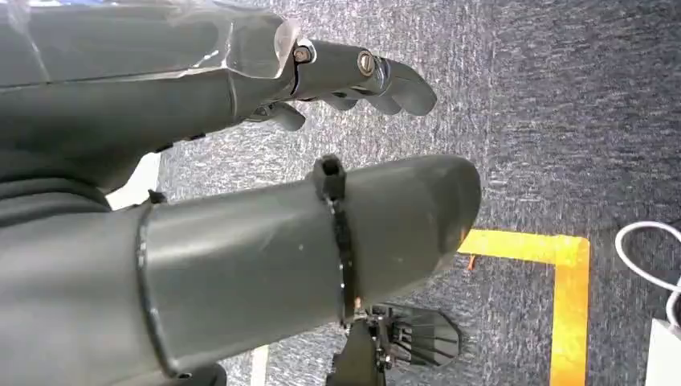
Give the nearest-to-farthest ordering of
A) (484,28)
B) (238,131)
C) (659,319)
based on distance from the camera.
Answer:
(659,319)
(484,28)
(238,131)

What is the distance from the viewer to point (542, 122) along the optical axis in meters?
0.59

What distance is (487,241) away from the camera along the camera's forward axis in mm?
616

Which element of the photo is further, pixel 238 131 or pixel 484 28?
pixel 238 131

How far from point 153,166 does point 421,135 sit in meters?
1.02

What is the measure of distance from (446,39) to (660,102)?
366 millimetres

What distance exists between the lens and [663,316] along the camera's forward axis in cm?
48.1

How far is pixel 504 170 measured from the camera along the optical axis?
614mm

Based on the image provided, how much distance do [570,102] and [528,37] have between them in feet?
0.47

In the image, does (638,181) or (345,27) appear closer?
(638,181)

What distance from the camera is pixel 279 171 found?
0.93m

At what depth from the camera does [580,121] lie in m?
0.56

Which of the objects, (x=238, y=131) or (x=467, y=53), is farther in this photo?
(x=238, y=131)

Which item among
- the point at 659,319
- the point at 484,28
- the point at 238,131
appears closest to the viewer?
the point at 659,319

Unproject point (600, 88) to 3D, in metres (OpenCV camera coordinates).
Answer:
(0.415, -0.170, 0.549)

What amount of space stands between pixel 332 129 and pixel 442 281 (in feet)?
1.41

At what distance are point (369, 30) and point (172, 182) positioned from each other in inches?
32.68

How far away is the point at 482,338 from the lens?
0.60 m

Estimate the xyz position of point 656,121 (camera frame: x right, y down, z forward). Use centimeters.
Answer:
(46.5, -10.7, 50.7)

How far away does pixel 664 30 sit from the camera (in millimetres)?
516

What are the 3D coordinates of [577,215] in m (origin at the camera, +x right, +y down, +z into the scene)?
(0.376, 0.032, 0.547)

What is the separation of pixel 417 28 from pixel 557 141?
14.58 inches

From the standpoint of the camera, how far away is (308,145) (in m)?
0.88
